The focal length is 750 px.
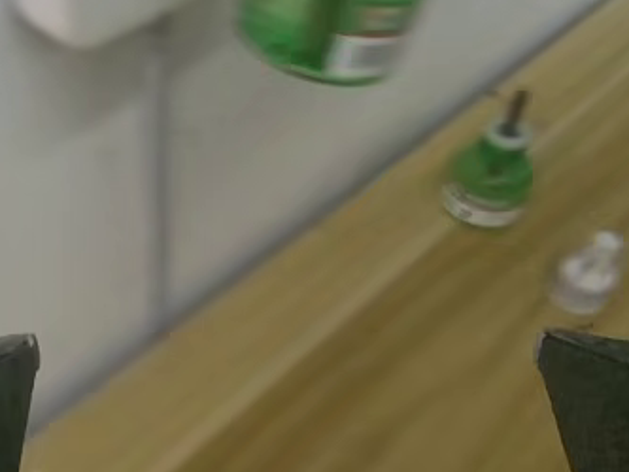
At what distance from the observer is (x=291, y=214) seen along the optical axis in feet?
1.303

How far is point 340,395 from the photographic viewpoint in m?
0.328

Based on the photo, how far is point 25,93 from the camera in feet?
0.720

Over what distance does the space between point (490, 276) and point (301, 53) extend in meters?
0.225

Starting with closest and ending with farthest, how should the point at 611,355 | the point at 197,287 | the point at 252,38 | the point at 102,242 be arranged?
1. the point at 611,355
2. the point at 252,38
3. the point at 102,242
4. the point at 197,287

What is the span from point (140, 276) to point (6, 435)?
0.240 m

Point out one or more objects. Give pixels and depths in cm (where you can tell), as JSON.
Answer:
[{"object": "dark wick", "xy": [514, 114], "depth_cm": 39.6}, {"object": "small clear cap", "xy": [588, 272]}]

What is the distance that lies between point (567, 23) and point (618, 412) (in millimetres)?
548

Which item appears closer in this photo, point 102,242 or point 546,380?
point 546,380

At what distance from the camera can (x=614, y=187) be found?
0.440 metres

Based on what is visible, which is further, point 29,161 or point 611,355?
point 29,161

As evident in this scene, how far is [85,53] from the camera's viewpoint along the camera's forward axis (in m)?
0.229

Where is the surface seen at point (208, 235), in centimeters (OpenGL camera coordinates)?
(-4.9, 0.1, -34.5)

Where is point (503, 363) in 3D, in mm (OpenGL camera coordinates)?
(85, -58, -348)

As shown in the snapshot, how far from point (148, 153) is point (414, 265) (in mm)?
161

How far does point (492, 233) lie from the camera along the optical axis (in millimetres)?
407

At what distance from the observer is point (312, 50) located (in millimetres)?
189

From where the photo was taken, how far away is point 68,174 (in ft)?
0.825
